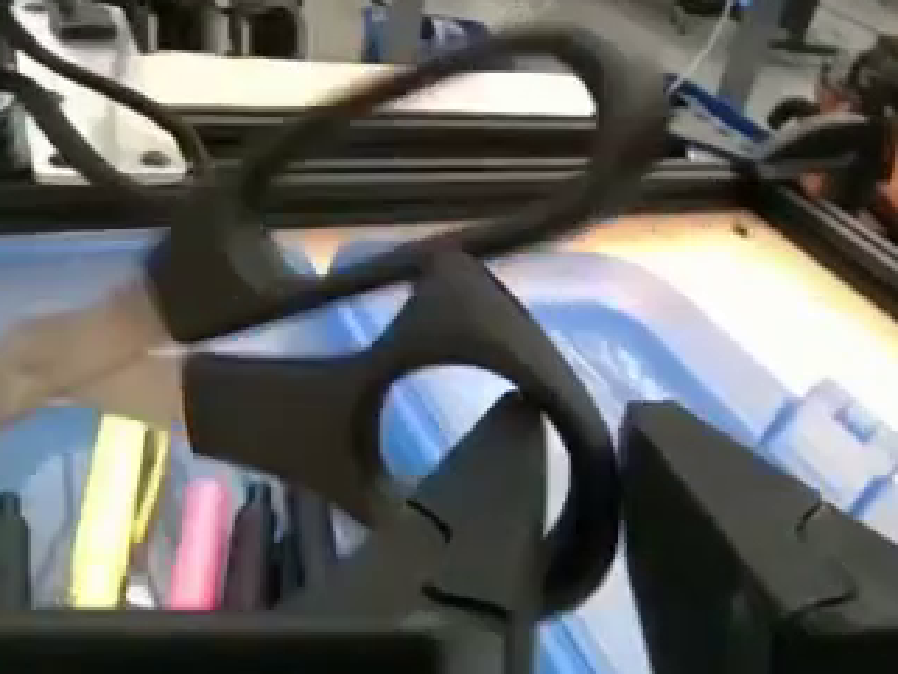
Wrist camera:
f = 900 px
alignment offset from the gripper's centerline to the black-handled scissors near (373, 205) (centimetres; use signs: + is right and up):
[-5.8, -4.8]
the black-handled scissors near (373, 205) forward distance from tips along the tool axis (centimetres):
24.8
